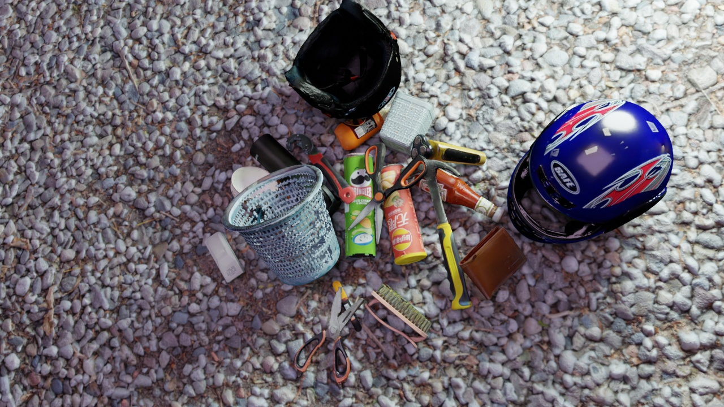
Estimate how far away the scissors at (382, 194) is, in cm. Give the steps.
Edges: (380, 142), (352, 228)
True size across the line of sight ≈ 19.4 cm
Size in pixels = sqrt((380 - 352)^2 + (228 - 142)^2) = 90 px
Focal length ≈ 520 px
Distance = focal length * true size / size in pixels = 520 * 19.4 / 90 = 112.1 cm
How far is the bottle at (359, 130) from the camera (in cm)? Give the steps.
Edges: (334, 131), (387, 113)
True size across the line of sight ≈ 13.3 cm
Size in pixels = sqrt((387 - 334)^2 + (131 - 113)^2) = 56 px
Distance = focal length * true size / size in pixels = 520 * 13.3 / 56 = 123.5 cm
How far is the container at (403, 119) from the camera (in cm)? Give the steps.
Edges: (418, 98), (396, 150)
True size across the line of sight ≈ 12.9 cm
Size in pixels = sqrt((418 - 396)^2 + (150 - 98)^2) = 56 px
Distance = focal length * true size / size in pixels = 520 * 12.9 / 56 = 119.8 cm
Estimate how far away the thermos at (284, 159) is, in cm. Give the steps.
Edges: (254, 141), (337, 209)
True size across the line of sight ≈ 25.0 cm
Size in pixels = sqrt((337 - 254)^2 + (209 - 141)^2) = 107 px
Distance = focal length * true size / size in pixels = 520 * 25.0 / 107 = 121.5 cm
